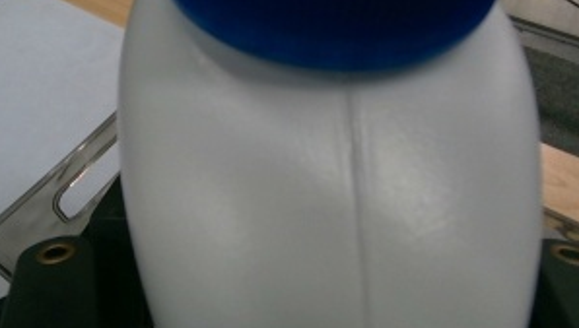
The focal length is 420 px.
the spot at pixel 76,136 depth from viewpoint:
293 mm
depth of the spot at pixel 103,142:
211 mm
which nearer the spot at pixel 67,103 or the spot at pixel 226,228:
The spot at pixel 226,228
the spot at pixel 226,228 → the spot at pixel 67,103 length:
300 mm
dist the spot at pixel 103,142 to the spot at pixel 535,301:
198 mm
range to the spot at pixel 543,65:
1355 mm
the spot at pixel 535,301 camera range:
71 mm
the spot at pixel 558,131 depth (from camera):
1217 mm
